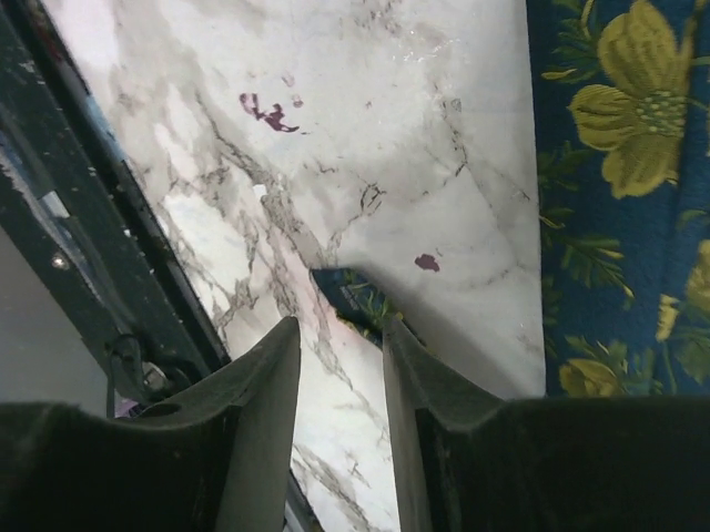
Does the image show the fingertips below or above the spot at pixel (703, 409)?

In the image, the fingertips are above the spot at pixel (703, 409).

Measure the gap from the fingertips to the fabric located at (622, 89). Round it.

Around 10 cm to the fabric located at (622, 89).

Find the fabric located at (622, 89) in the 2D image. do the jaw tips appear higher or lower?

The jaw tips are lower in the 2D image.

